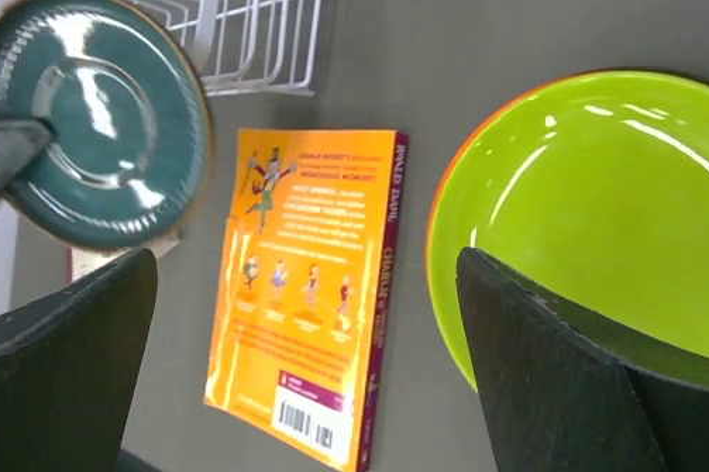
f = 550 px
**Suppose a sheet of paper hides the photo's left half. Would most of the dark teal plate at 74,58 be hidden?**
yes

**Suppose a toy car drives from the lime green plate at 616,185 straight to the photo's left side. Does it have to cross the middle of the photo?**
yes

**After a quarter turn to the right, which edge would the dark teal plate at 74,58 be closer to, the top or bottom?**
top

